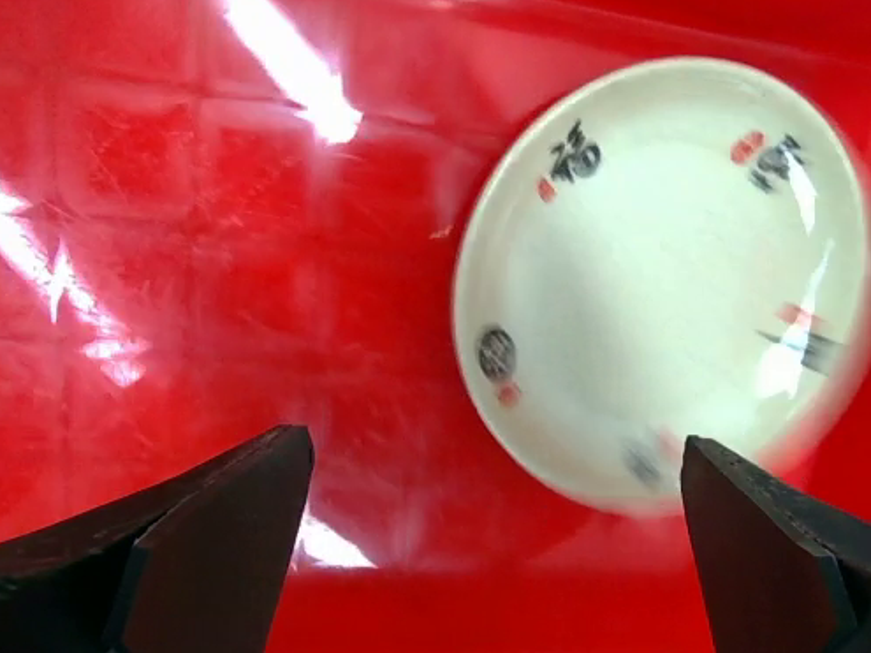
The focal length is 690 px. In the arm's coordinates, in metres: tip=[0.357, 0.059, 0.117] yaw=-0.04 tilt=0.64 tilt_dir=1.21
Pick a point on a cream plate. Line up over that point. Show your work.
Cream plate: at (660, 277)
Where the gripper would land: (437, 342)
Error right in the image ≈ 0.074 m
Error up in the image ≈ 0.023 m
Image right, in the arm's axes = (cos(yaw), sin(yaw)) = (cos(-0.04), sin(-0.04)) = (0.999, -0.040)
Image up, in the arm's axes = (-sin(yaw), cos(yaw)) = (0.040, 0.999)
Move = error right × image right + error up × image up = 0.074 × (0.999, -0.040) + 0.023 × (0.040, 0.999) = (0.075, 0.020) m
Goal = tip + move = (0.357, 0.059) + (0.075, 0.020) = (0.432, 0.079) m
Length of the move = √(0.075² + 0.020²) = 0.078 m
Already lined up (within 0.02 m)? 0.078 ≥ 0.02, so no
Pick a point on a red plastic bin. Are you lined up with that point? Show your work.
Red plastic bin: at (220, 294)
Where the gripper would land: (437, 342)
Error right in the image ≈ -0.070 m
Error up in the image ≈ 0.018 m
Image right, in the arm's axes = (cos(yaw), sin(yaw)) = (cos(-0.04), sin(-0.04)) = (0.999, -0.040)
Image up, in the arm's axes = (-sin(yaw), cos(yaw)) = (0.040, 0.999)
Move = error right × image right + error up × image up = -0.070 × (0.999, -0.040) + 0.018 × (0.040, 0.999) = (-0.069, 0.021) m
Goal = tip + move = (0.357, 0.059) + (-0.069, 0.021) = (0.288, 0.080) m
Length of the move = √((-0.069)² + 0.021²) = 0.072 m
Lined up (within 0.02 m)? 0.072 ≥ 0.02, so no
